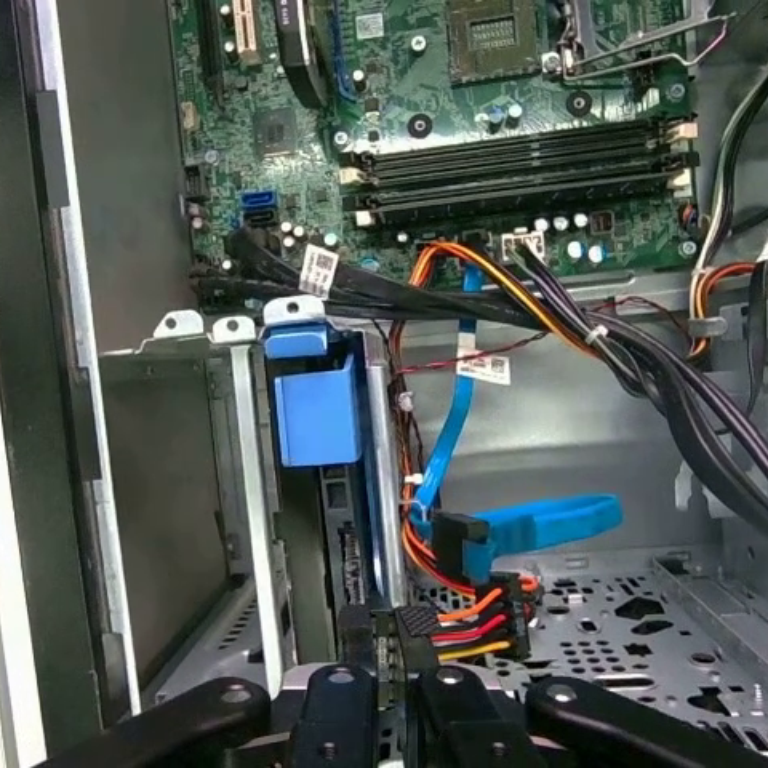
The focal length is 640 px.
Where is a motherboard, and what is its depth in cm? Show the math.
Position in the image: (364, 128)
Edge pixels: (183, 139), (693, 139)
Apparent size = 693 − 183 = 510 px
True size ≈ 24.4 cm
Depth = focal length × true size / apparent size = 640 × 24.4 / 510 = 30.6 cm
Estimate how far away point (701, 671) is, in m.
0.22
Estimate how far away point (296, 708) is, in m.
0.11
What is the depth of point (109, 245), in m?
0.23
